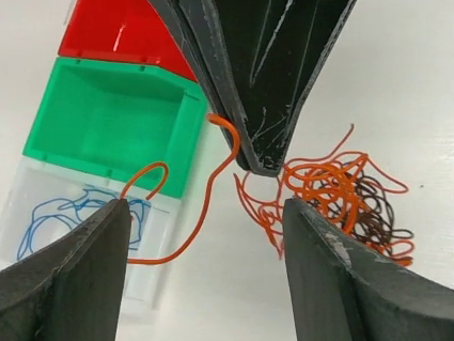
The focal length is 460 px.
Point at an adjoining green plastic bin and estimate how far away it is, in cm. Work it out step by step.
Pixel: (120, 113)
Edge pixels: (42, 98), (197, 141)
Apparent span = sqrt((197 - 42)^2 + (141 - 98)^2) = 161 px
Physical span ≈ 18.3 cm
Distance = focal length * physical span / apparent span = 460 * 18.3 / 161 = 52.3 cm
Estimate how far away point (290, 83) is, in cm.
17.6
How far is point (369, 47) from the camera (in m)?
0.464
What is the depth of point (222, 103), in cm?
16.9
